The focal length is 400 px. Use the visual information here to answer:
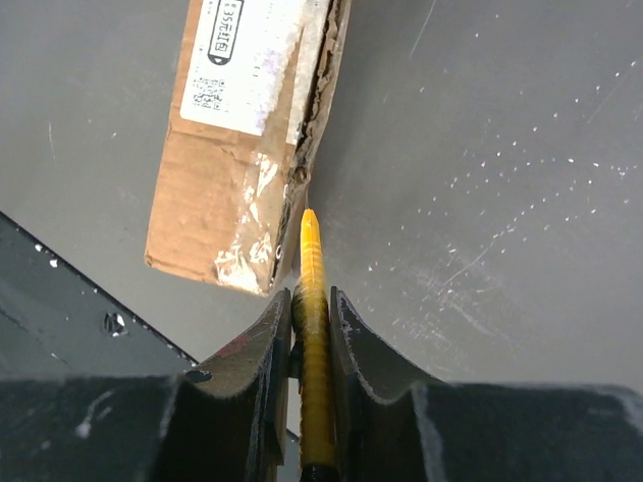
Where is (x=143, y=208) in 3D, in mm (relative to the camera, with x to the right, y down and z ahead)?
(-131, -24, 293)

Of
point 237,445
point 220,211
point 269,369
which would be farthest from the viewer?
point 220,211

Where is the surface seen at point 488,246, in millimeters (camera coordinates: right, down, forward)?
(113, 4, 269)

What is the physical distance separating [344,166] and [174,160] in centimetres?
11.4

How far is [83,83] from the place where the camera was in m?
0.290

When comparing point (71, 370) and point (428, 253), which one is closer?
point (428, 253)

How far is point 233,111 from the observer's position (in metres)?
0.204

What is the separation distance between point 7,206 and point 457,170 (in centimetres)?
33.5

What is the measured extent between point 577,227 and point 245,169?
21.9cm

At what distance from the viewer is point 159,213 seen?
0.707 ft

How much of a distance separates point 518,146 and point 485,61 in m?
0.059

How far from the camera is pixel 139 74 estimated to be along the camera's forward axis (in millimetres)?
285

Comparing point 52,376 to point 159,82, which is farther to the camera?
point 52,376

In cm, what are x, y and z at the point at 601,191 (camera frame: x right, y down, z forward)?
(18.4, -3.3, 25.9)

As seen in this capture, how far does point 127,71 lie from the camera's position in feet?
0.936

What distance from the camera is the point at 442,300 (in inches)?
10.86

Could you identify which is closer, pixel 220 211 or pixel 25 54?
pixel 220 211

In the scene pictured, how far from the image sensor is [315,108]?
21.3 centimetres

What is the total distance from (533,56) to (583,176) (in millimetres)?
85

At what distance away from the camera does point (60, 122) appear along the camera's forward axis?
0.965 feet

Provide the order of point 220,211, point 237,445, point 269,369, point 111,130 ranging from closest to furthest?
point 237,445 < point 269,369 < point 220,211 < point 111,130

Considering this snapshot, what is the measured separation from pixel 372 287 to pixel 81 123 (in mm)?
244

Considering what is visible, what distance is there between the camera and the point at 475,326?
275 millimetres
